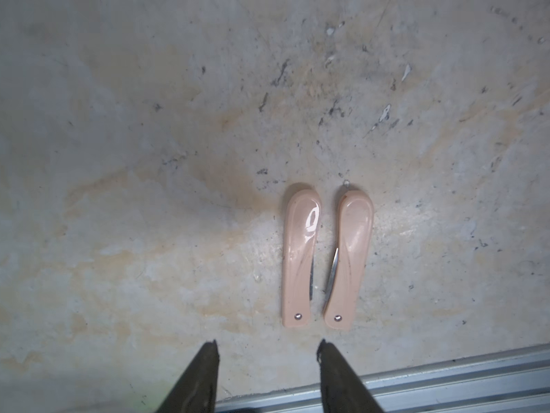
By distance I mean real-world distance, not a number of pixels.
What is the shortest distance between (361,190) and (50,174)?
20.7 centimetres

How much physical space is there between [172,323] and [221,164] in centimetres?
12.8

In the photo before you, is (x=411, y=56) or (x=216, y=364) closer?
(x=216, y=364)

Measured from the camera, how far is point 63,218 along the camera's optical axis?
15.4 centimetres

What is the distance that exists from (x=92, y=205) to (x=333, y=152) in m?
0.166

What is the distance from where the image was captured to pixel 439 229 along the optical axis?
0.164 meters

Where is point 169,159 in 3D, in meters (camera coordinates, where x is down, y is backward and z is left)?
(-0.028, -0.146, 0.068)

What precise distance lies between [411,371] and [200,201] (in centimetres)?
21.7

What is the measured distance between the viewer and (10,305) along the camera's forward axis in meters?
0.172

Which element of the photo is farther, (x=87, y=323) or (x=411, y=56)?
(x=87, y=323)

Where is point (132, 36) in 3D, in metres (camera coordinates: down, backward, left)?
(-0.089, -0.129, 0.080)

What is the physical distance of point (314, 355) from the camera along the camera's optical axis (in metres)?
0.190

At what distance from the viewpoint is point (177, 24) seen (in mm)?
128

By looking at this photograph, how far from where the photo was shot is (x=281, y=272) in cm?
17.0

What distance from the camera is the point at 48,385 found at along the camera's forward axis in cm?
19.5

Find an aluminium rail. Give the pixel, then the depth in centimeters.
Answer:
(459, 371), 19.8 centimeters

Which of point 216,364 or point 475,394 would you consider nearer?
point 216,364

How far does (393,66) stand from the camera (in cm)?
13.7
